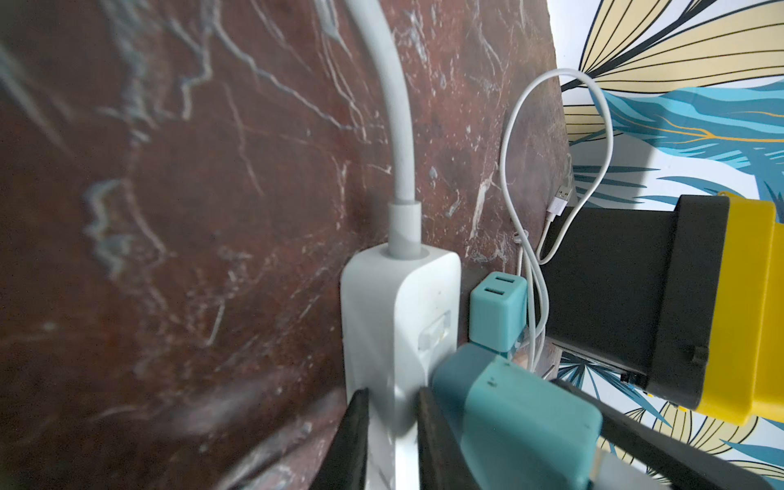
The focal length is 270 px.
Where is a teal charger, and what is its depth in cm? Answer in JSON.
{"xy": [499, 297], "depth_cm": 16.7}
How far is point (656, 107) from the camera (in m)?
0.30
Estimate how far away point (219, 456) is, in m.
0.07
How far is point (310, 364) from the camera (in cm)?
9.0
